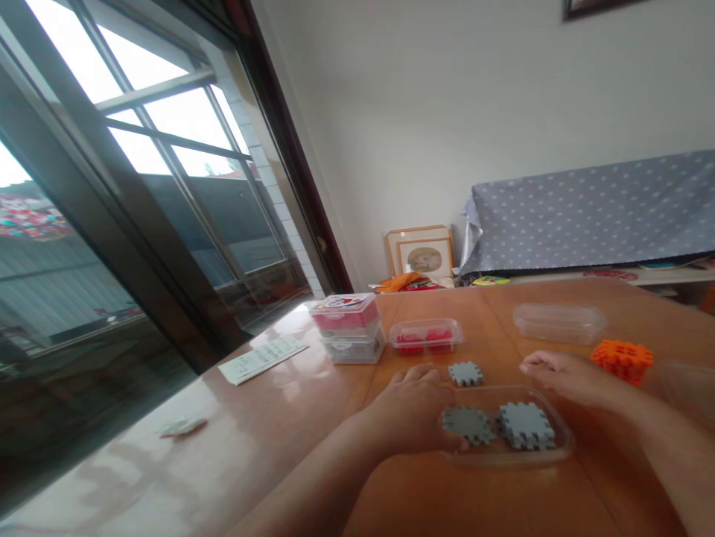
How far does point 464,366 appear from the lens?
0.415m

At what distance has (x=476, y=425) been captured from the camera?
28.8cm

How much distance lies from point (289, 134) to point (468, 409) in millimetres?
1699

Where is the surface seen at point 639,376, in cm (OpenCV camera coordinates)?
(42.4, 21.7, 27.3)

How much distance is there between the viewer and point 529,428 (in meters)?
0.250

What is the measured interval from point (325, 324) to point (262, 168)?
153.2cm

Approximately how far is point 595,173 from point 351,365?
1.553 meters

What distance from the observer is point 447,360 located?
48.0cm

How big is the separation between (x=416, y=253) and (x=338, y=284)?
0.630 meters

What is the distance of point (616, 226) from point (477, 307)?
1211 mm

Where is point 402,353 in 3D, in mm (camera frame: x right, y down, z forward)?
(102, 255, 514)

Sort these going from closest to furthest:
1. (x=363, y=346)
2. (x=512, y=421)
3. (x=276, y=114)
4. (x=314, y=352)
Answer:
(x=512, y=421), (x=363, y=346), (x=314, y=352), (x=276, y=114)

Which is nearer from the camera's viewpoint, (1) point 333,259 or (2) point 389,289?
(2) point 389,289

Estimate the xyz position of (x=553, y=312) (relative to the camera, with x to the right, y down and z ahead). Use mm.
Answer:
(444, 135, 458)

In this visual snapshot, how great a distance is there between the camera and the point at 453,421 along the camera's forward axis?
298mm

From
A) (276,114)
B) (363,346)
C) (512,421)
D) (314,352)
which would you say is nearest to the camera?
(512,421)

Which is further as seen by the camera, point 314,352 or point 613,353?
point 314,352

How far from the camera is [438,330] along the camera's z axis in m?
0.524

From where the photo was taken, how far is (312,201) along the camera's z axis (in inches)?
61.09

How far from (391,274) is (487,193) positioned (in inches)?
38.81

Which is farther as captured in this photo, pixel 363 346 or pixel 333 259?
pixel 333 259

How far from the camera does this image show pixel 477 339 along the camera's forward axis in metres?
0.515

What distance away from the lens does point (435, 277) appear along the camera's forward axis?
60.63 inches
